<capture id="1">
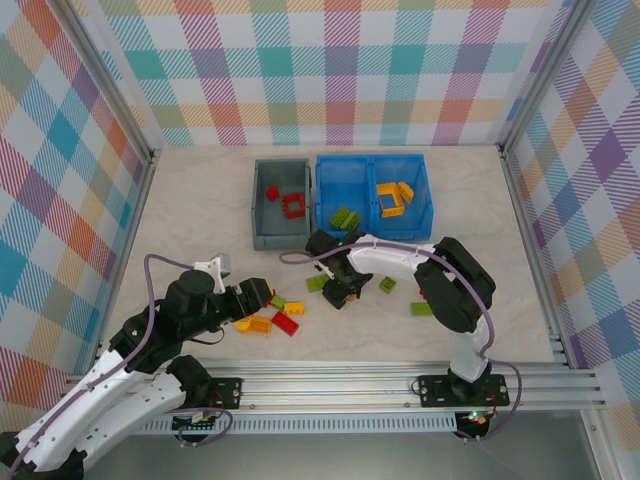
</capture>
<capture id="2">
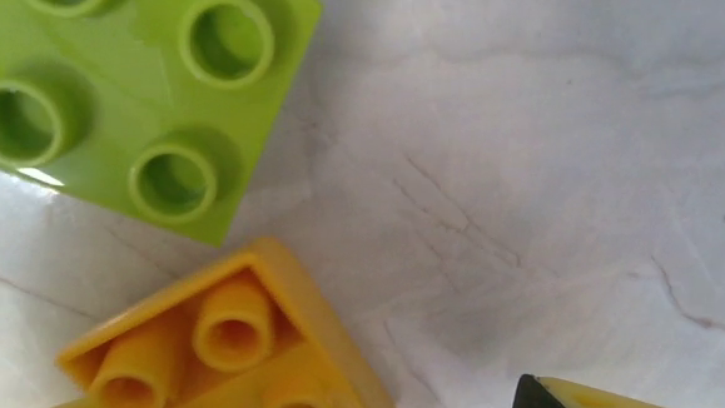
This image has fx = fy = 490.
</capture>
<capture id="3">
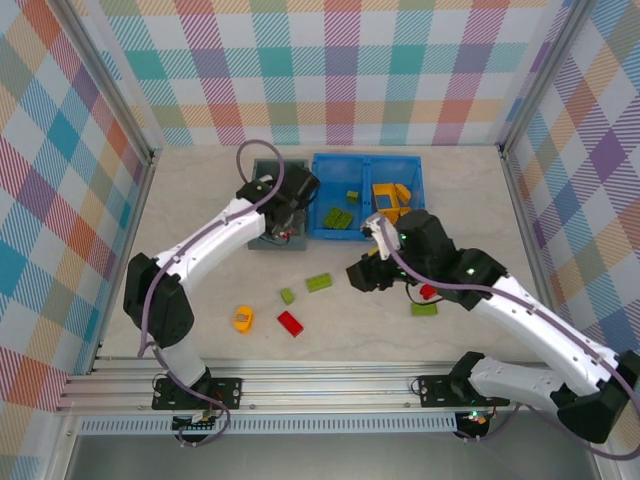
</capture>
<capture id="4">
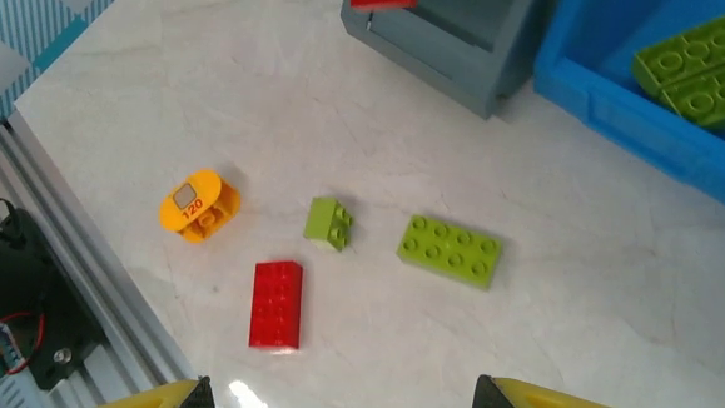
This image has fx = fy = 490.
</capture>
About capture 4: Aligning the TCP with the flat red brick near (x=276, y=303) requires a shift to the left.
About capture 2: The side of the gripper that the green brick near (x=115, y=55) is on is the left.
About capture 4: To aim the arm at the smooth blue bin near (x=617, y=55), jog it two hundred millimetres right and twenty-three millimetres up.
